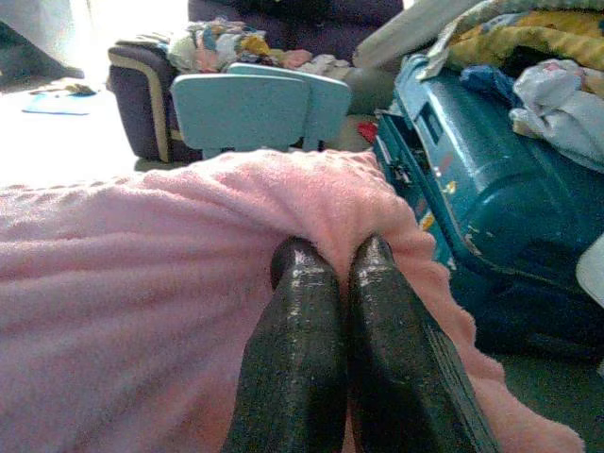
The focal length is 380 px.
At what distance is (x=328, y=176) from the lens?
0.338 ft

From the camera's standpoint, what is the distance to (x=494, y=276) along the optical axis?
47.7 centimetres

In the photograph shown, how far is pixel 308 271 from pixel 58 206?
9.3cm

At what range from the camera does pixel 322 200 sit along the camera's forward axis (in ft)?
0.31

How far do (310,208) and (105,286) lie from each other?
0.06 m

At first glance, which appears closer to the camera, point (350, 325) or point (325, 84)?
point (350, 325)

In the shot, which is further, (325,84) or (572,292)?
(325,84)

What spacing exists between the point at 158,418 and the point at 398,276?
0.06 metres

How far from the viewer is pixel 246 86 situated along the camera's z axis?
1040mm

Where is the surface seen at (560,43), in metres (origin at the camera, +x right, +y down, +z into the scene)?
(0.409, -0.285, 0.617)

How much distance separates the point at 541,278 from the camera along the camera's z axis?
1.517 ft

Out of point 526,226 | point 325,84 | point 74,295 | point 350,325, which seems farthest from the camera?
point 325,84

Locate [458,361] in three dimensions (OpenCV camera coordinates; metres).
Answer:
(0.025, 0.022, 0.062)

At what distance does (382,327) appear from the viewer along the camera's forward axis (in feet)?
0.21

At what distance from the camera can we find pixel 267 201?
0.10 meters

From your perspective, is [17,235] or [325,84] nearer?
[17,235]

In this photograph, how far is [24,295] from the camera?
0.10m

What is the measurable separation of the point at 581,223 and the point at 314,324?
1.622ft

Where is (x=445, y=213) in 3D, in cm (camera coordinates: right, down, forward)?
(20.2, -1.3, 54.7)

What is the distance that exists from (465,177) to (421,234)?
0.44 metres

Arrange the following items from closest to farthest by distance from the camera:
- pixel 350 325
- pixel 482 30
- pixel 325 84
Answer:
pixel 350 325 → pixel 482 30 → pixel 325 84

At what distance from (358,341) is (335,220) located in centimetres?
3.1

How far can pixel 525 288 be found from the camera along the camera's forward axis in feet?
1.55
